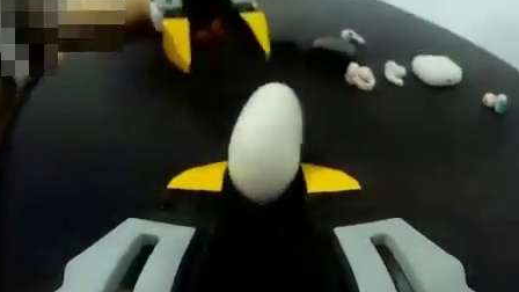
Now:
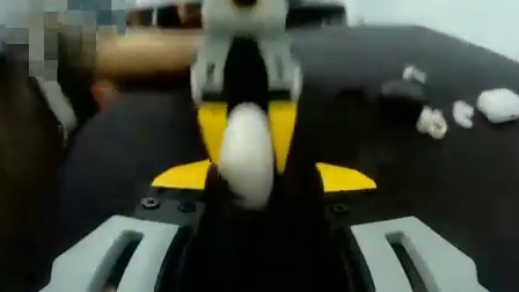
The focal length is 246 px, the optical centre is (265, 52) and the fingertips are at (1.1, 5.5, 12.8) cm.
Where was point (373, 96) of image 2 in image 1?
[305, 48]
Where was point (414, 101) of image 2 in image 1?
[343, 55]
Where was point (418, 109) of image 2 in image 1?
[346, 62]
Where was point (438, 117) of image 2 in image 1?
[366, 71]
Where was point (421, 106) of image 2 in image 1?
[349, 60]
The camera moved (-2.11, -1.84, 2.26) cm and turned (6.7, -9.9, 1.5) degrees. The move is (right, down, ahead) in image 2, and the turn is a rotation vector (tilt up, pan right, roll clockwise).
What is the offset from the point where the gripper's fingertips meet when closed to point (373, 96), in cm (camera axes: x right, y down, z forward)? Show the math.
In image 1: (305, 48)
Lens distortion: too large to triangulate
Depth by eye ≈ 24.3 cm
Right of the camera ≈ 11.6 cm
Down from the camera ≈ 4.8 cm
Offset = (right, down, depth) - fingertips = (11.6, 4.8, 24.3) - (1.1, 5.5, 12.8) = (10.5, -0.7, 11.5) cm
Between the fingers? no
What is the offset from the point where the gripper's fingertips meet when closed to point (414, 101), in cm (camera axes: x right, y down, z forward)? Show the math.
In image 1: (343, 55)
Lens distortion: too large to triangulate
Depth by eye ≈ 19.6 cm
Right of the camera ≈ 13.9 cm
Down from the camera ≈ 4.6 cm
Offset = (right, down, depth) - fingertips = (13.9, 4.6, 19.6) - (1.1, 5.5, 12.8) = (12.8, -0.9, 6.8) cm
Between the fingers? no
